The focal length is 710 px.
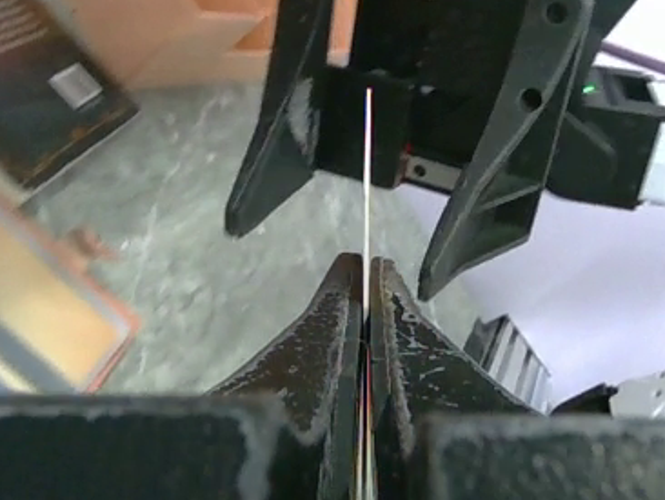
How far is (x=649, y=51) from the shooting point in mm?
662

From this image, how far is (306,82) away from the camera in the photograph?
28.3 centimetres

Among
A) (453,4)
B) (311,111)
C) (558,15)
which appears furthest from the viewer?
(311,111)

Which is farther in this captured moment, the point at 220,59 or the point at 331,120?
the point at 220,59

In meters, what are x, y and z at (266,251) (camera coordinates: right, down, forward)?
(-0.049, 0.000, 0.542)

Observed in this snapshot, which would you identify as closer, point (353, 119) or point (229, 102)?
point (353, 119)

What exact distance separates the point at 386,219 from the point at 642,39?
30.8cm

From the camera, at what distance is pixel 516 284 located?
2.710 feet

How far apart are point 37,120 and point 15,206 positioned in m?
0.062

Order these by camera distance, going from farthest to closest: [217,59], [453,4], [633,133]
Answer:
[217,59]
[633,133]
[453,4]

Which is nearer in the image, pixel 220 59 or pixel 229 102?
pixel 220 59

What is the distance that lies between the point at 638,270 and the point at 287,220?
0.407m

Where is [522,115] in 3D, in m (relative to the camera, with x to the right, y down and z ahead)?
(0.069, -0.049, 0.252)

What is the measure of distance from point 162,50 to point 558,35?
30.4 centimetres

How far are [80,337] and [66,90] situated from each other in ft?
0.562

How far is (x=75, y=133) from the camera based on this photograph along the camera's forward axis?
42.9 cm

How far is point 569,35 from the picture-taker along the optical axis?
0.248m

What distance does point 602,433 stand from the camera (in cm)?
3.4

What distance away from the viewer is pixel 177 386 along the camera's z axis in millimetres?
419

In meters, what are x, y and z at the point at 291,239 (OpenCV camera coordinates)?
(-0.032, -0.010, 0.579)

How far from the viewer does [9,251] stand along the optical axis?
1.134ft

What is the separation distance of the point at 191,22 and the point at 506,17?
25.4cm

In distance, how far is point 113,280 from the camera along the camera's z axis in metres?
0.420
